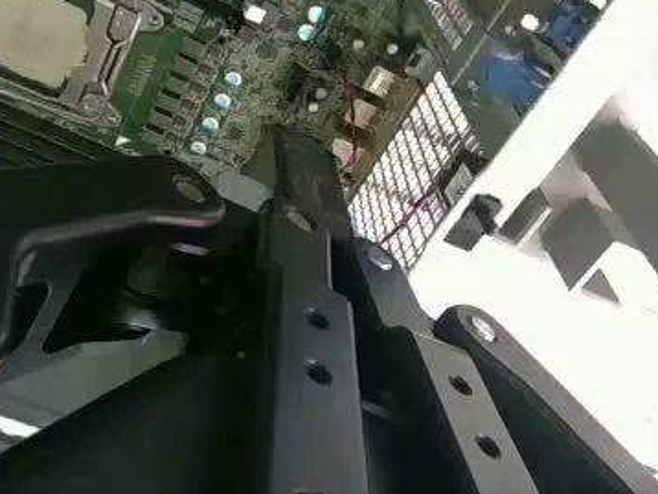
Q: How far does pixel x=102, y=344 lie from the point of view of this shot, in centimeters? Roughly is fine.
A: About 11 centimeters.
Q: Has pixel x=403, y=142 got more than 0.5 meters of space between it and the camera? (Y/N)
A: N.
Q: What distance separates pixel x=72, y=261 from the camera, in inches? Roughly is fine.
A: About 4 inches.
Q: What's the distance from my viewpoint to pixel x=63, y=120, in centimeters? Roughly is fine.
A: About 35 centimeters.
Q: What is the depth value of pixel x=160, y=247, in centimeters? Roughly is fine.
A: About 11 centimeters.
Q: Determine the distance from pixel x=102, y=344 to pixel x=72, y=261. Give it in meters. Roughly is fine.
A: About 0.02 meters.
